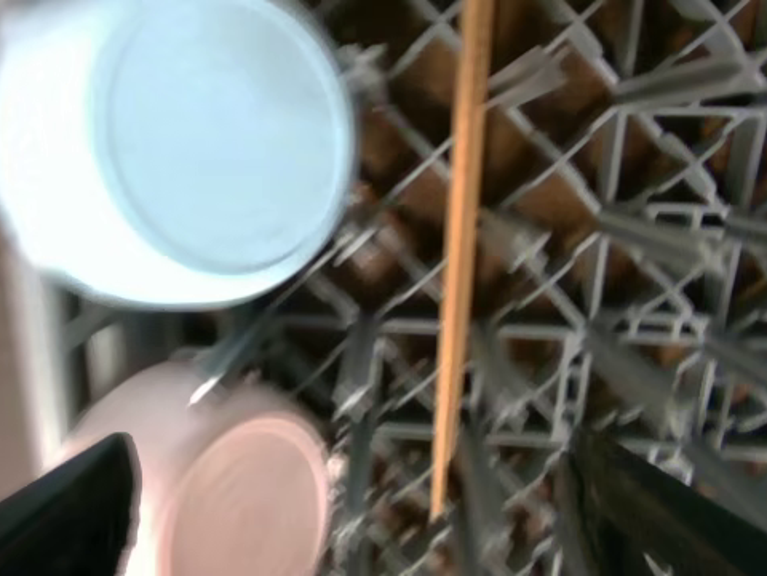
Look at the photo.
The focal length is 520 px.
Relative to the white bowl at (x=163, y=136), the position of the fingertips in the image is lower.
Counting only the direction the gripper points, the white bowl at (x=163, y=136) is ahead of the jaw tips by 7 centimetres.
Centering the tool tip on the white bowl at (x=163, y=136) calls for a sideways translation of 5 centimetres to the left.
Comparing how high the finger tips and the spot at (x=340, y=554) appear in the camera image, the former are higher.
